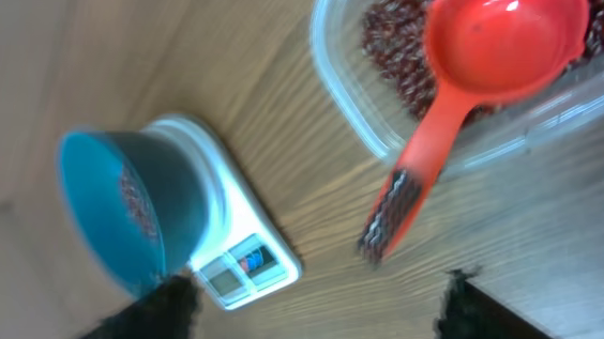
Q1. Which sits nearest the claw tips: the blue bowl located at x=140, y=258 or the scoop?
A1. the scoop

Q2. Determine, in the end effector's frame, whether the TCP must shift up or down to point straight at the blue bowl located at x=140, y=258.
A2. down

